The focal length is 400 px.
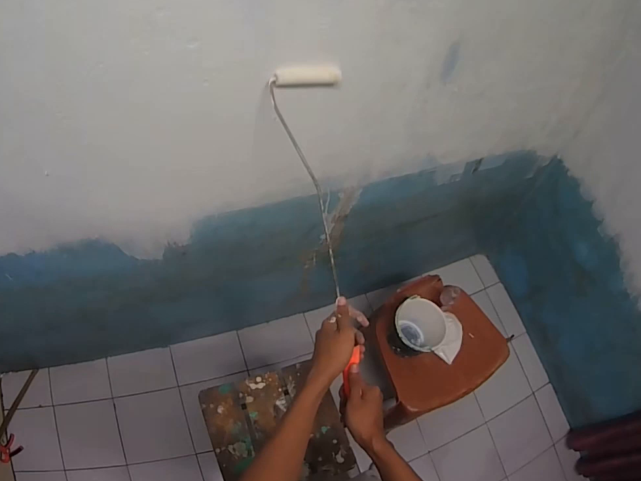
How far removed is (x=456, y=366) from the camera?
1.260m

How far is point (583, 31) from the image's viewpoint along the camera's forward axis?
0.722m

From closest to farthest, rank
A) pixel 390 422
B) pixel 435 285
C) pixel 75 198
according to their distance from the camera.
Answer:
pixel 75 198 → pixel 390 422 → pixel 435 285

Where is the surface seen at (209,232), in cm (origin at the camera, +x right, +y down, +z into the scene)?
(-27.1, -1.7, 96.4)

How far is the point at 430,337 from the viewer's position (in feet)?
4.155

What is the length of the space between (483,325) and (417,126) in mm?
820

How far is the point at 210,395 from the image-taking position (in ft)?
2.834

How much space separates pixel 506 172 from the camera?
49.78 inches

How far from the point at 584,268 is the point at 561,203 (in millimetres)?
277

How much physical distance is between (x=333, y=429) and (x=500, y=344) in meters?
0.764

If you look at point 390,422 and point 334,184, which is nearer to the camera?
point 334,184

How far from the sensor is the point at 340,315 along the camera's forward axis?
615 mm

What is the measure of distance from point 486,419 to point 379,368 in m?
0.654

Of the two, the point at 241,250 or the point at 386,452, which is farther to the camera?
the point at 241,250

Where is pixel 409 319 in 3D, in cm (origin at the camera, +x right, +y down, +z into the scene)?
(30.9, 27.5, 135.6)

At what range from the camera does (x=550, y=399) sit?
1.632 meters

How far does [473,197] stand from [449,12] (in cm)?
82.6

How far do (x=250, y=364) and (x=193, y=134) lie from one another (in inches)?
45.41

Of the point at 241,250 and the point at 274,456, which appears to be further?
the point at 241,250

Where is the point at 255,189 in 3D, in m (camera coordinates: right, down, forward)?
(-0.142, -0.111, 0.869)

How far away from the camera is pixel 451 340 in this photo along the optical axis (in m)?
1.308

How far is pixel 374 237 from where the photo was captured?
4.304 ft

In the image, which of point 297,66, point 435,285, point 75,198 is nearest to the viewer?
point 297,66
